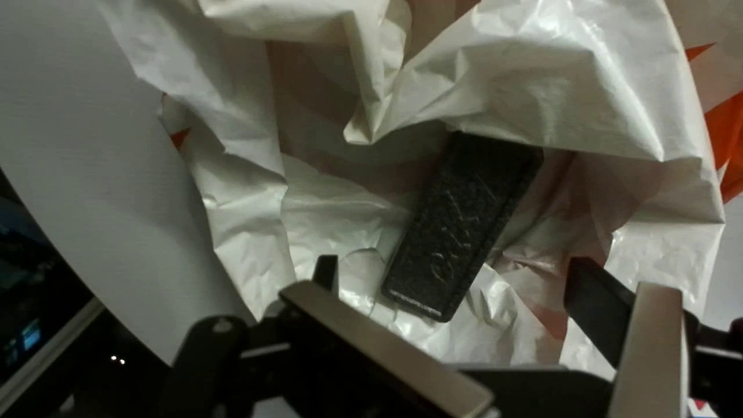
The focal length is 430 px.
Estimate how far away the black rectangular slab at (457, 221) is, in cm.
24.7
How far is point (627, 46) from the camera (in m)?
0.170
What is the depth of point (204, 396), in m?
0.081
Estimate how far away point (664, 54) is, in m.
0.168
